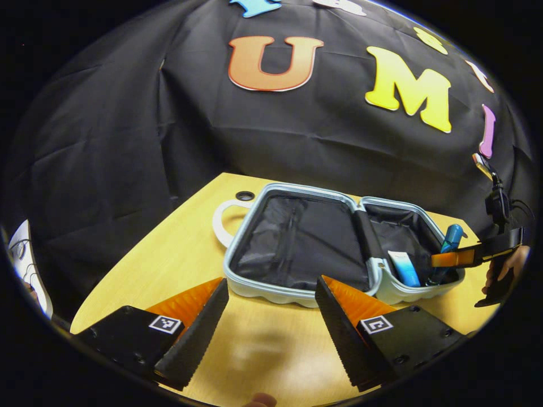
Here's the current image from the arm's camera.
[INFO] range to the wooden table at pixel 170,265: 9.7 inches
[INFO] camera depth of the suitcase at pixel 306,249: 11.0 inches
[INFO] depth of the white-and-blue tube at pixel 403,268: 10.3 inches
